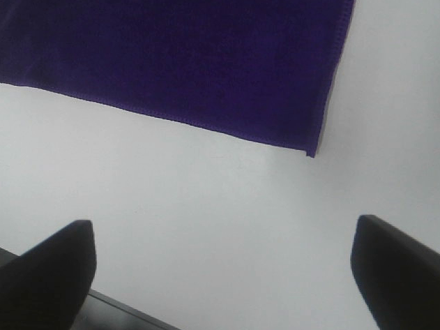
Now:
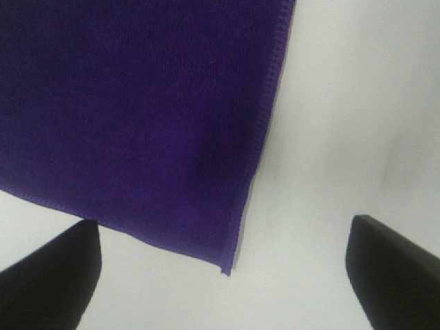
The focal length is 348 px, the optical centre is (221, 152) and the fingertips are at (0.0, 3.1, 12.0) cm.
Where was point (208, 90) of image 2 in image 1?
out of view
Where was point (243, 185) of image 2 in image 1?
[327, 74]
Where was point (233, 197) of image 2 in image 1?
[318, 86]
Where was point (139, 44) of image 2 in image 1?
out of view
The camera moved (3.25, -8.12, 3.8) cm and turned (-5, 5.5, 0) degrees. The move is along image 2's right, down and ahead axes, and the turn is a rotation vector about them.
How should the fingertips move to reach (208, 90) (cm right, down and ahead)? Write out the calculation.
In image 1: out of view, so can't triangulate
Estimated depth ≈ 16.1 cm
Right of the camera = (x - centre x) * depth / focal length = (208 - 221) * 16.1 / 348 = -0.6 cm
Down from the camera = (y - centre y) * depth / focal length = (90 - 152) * 16.1 / 348 = -2.9 cm
Offset = (right, down, depth) - fingertips = (-0.6, -2.9, 16.1) - (0.0, 3.1, 12.0) = (-0.6, -6.0, 4.1) cm
Is that point where the fingertips would close? no
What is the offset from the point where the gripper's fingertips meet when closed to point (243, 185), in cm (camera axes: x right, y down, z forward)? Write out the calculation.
In image 1: (327, 74)
Lens distortion: small
With the camera's turn undone = (327, 74) rotated by (5, -5.5, 0) degrees = (293, 44)
Disparity in y = 44 - 185 = -141 px
Pixels from centre = 44 - 152 = -108 px
Depth = (focal length * move down - pixels from centre * move ahead) / disparity = (348 * (-8.12) - (-108) * 3.8) / (-141) = (-2825.76 - (-410.4)) / (-141) = -2415.36 / (-141) = 17.1 cm
Right of the camera = (x - centre x) * depth / focal length = (243 - 221) * 17.1 / 348 = 1.1 cm
Down from the camera = (y - centre y) * depth / focal length = (185 - 152) * 17.1 / 348 = 1.6 cm
Offset = (right, down, depth) - fingertips = (1.1, 1.6, 17.1) - (0.0, 3.1, 12.0) = (1.1, -1.5, 5.1) cm
Is that point where the fingertips would close? no
